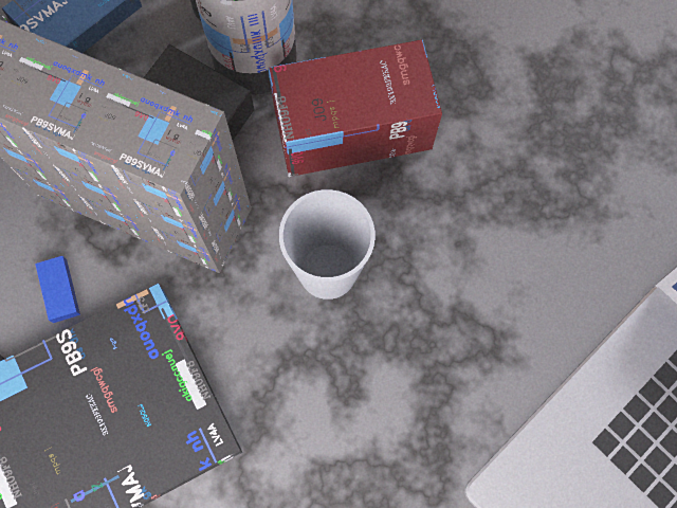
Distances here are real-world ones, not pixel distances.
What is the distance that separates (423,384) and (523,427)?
0.086 metres

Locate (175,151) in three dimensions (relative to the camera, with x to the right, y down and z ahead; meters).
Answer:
(-0.103, -0.065, 0.544)

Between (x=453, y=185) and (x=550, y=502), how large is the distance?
274mm

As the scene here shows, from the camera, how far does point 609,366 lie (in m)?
0.691

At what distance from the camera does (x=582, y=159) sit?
29.65 inches

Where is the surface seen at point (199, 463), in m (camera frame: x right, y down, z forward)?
(-0.107, 0.160, 0.660)

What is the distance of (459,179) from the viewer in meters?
0.747

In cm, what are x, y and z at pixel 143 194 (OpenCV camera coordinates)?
(-13.0, -4.0, 57.5)

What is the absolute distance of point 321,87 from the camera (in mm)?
688

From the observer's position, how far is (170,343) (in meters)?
0.685

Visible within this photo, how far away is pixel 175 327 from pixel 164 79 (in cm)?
21.0

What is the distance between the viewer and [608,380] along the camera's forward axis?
687mm

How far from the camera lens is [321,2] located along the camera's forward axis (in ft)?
2.606

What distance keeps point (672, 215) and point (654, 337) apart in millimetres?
115

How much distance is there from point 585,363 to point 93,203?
1.353 ft

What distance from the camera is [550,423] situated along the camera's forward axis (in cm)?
67.8

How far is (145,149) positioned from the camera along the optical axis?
54.5cm
